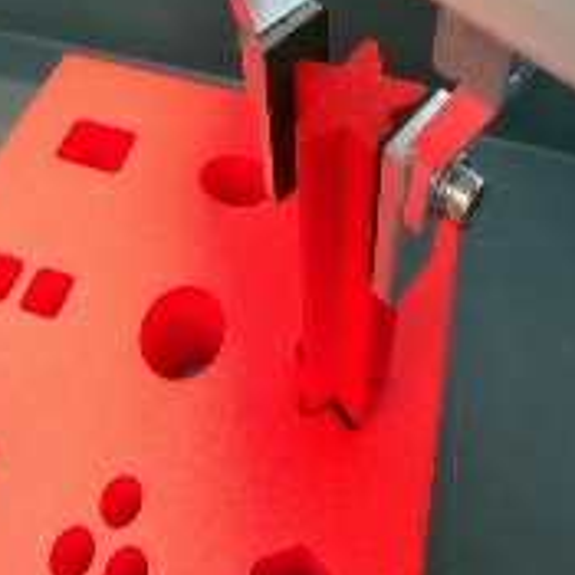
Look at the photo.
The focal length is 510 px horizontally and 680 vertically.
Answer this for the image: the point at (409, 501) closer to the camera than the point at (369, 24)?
yep

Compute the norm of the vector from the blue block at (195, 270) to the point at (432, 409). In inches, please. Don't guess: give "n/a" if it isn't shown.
n/a

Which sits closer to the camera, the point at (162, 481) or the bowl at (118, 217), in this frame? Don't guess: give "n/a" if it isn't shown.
n/a

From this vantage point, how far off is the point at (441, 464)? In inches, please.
9.4

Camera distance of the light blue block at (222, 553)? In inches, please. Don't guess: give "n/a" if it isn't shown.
n/a

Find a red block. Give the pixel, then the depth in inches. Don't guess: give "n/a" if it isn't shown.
(103, 333), 8.5 inches

